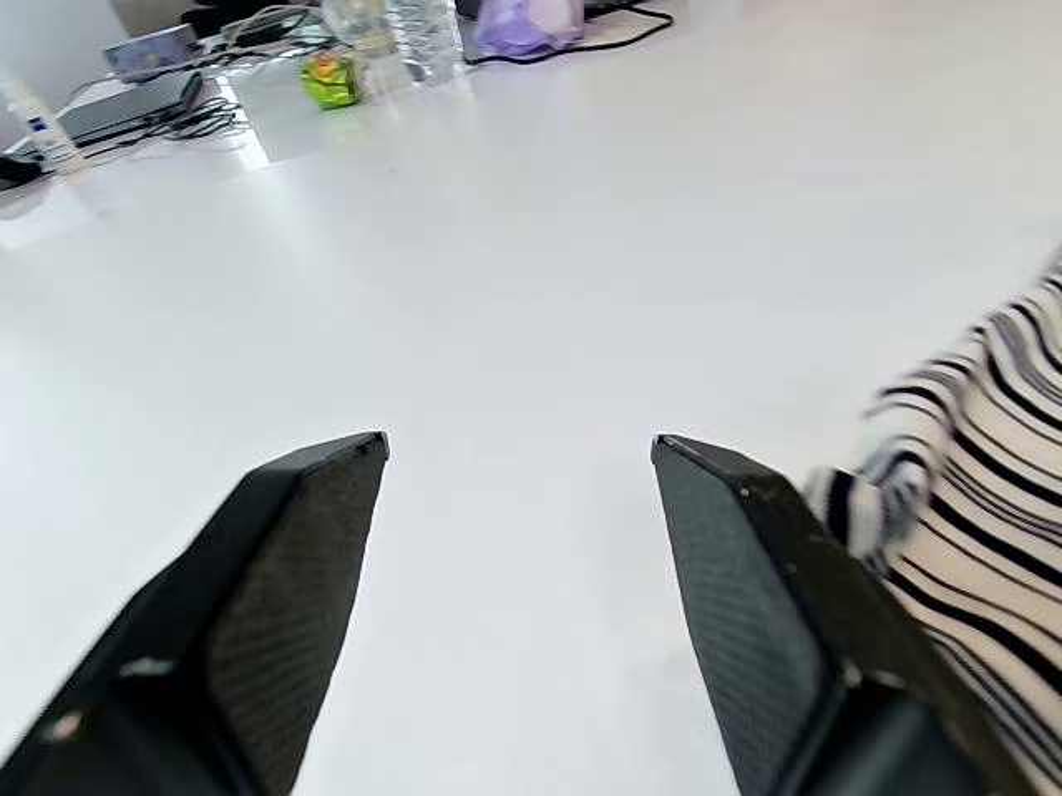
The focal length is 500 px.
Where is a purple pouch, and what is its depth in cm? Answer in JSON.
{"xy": [510, 25], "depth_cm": 52.7}
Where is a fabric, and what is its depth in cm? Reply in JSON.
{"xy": [949, 506], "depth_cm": 13.0}
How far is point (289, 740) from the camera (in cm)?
6.5
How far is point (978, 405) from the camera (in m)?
0.147
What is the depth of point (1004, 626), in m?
0.111
